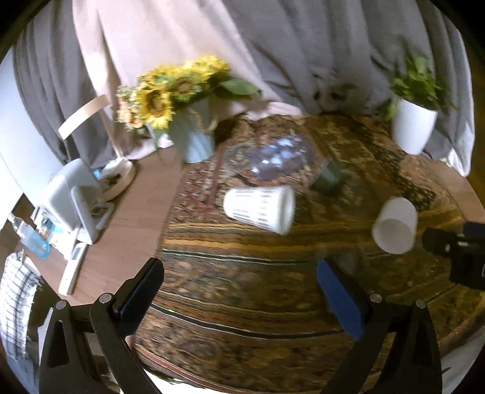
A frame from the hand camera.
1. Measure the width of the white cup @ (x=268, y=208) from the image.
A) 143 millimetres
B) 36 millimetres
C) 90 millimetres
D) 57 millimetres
D
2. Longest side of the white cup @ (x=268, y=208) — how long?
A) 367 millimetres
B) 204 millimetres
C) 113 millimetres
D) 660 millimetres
C
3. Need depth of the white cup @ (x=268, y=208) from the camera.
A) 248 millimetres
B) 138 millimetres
A
